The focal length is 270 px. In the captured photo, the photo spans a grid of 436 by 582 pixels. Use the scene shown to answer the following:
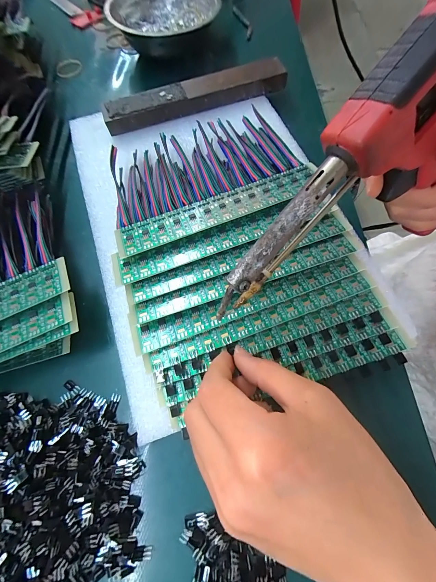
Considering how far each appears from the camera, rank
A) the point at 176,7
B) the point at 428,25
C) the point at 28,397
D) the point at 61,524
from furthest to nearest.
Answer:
the point at 176,7
the point at 28,397
the point at 61,524
the point at 428,25

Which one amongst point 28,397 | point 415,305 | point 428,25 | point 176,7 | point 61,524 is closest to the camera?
point 428,25

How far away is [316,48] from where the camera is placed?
1.269m

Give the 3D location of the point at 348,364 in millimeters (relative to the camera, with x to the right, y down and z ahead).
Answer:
(86, 48, 176)

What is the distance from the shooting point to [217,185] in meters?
0.217

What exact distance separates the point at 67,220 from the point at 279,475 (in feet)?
0.863

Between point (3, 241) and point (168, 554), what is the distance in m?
0.248

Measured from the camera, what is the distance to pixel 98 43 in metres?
0.367

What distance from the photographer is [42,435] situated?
17.4 centimetres

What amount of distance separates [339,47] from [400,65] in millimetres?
1633

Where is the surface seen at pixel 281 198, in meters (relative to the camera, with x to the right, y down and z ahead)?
(0.047, -0.068, 0.198)

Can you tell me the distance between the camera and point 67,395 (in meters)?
0.193

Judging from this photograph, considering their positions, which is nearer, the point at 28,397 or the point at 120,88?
the point at 28,397

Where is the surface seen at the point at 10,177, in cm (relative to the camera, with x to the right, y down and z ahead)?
(-20.1, -11.0, 26.0)

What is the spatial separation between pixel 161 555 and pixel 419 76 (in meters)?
0.281

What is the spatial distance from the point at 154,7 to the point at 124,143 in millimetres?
231

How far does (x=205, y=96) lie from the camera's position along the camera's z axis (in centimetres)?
26.6

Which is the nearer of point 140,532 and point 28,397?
point 140,532

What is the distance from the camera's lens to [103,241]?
0.746 feet

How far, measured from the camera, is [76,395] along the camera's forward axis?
193 mm

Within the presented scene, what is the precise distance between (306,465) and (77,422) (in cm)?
15.5

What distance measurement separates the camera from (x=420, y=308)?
0.297 metres

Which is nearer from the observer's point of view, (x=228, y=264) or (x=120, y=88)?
(x=228, y=264)
